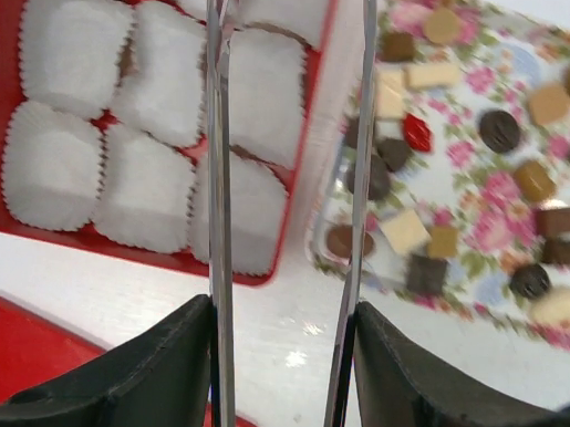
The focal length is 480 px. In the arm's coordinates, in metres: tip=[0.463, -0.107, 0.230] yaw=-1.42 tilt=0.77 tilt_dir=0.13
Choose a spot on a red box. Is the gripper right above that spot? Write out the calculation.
Red box: at (3, 96)
Spot straight below the gripper: (289, 244)
Error right in the picture ≈ -0.186 m
Error up in the picture ≈ 0.100 m
Picture right, in the arm's axes = (cos(yaw), sin(yaw)) = (cos(-1.42), sin(-1.42)) = (0.150, -0.989)
Picture up, in the arm's axes = (-sin(yaw), cos(yaw)) = (0.989, 0.150)
Move = error right * picture right + error up * picture up = -0.186 * (0.150, -0.989) + 0.100 * (0.989, 0.150) = (0.071, 0.199) m
New position = tip + move = (0.463, -0.107) + (0.071, 0.199) = (0.534, 0.092) m
Length of the move = sqrt(0.071^2 + 0.199^2) = 0.211 m
Lined up (within 0.02 m)? 0.211 >= 0.02, so no
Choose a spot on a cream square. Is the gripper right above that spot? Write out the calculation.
Cream square: at (404, 231)
Spot straight below the gripper: (289, 244)
Error right in the picture ≈ 0.083 m
Error up in the picture ≈ 0.011 m
Picture right, in the arm's axes = (cos(yaw), sin(yaw)) = (cos(-1.42), sin(-1.42)) = (0.150, -0.989)
Picture up, in the arm's axes = (-sin(yaw), cos(yaw)) = (0.989, 0.150)
Move = error right * picture right + error up * picture up = 0.083 * (0.150, -0.989) + 0.011 * (0.989, 0.150) = (0.023, -0.080) m
New position = tip + move = (0.463, -0.107) + (0.023, -0.080) = (0.486, -0.187) m
Length of the move = sqrt(0.023^2 + (-0.080)^2) = 0.083 m
Lined up (within 0.02 m)? 0.083 >= 0.02, so no
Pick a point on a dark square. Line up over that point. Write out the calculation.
Dark square: at (427, 271)
Spot straight below the gripper: (289, 244)
Error right in the picture ≈ 0.101 m
Error up in the picture ≈ -0.017 m
Picture right, in the arm's axes = (cos(yaw), sin(yaw)) = (cos(-1.42), sin(-1.42)) = (0.150, -0.989)
Picture up, in the arm's axes = (-sin(yaw), cos(yaw)) = (0.989, 0.150)
Move = error right * picture right + error up * picture up = 0.101 * (0.150, -0.989) + (-0.017) * (0.989, 0.150) = (-0.002, -0.102) m
New position = tip + move = (0.463, -0.107) + (-0.002, -0.102) = (0.461, -0.209) m
Length of the move = sqrt((-0.002)^2 + (-0.102)^2) = 0.102 m
Lined up before moving (within 0.02 m)? 0.102 >= 0.02, so no
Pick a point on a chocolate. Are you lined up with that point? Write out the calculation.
Chocolate: at (499, 129)
Spot straight below the gripper: (289, 244)
Error right in the picture ≈ 0.147 m
Error up in the picture ≈ 0.083 m
Picture right, in the arm's axes = (cos(yaw), sin(yaw)) = (cos(-1.42), sin(-1.42)) = (0.150, -0.989)
Picture up, in the arm's axes = (-sin(yaw), cos(yaw)) = (0.989, 0.150)
Move = error right * picture right + error up * picture up = 0.147 * (0.150, -0.989) + 0.083 * (0.989, 0.150) = (0.104, -0.133) m
New position = tip + move = (0.463, -0.107) + (0.104, -0.133) = (0.567, -0.240) m
Length of the move = sqrt(0.104^2 + (-0.133)^2) = 0.169 m
Lined up (within 0.02 m)? 0.169 >= 0.02, so no
